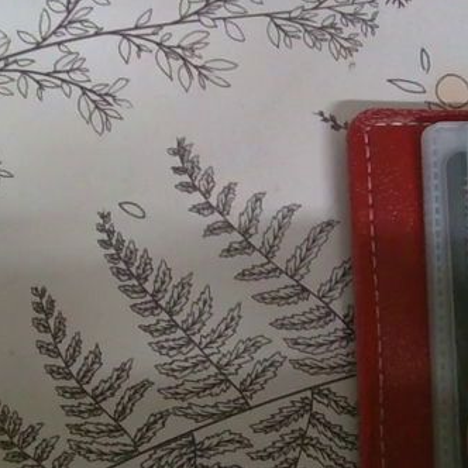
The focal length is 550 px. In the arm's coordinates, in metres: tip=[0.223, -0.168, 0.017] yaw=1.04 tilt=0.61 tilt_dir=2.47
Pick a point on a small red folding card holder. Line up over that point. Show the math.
Small red folding card holder: pixel (385, 134)
Spot straight below the gripper: (233, 405)
Gap right in the image ≈ 0.029 m
Gap up in the image ≈ 0.049 m
Image right, in the arm's axes = (cos(yaw), sin(yaw)) = (cos(1.04), sin(1.04)) = (0.506, 0.862)
Image up, in the arm's axes = (-sin(yaw), cos(yaw)) = (-0.862, 0.506)
Move = gap right × image right + gap up × image up = 0.029 × (0.506, 0.862) + 0.049 × (-0.862, 0.506) = (-0.028, 0.050) m
Target = tip + move = (0.223, -0.168) + (-0.028, 0.050) = (0.195, -0.118) m
Length of the move = √((-0.028)² + 0.050²) = 0.057 m
Already lined up (within 0.02 m)? 0.057 ≥ 0.02, so no
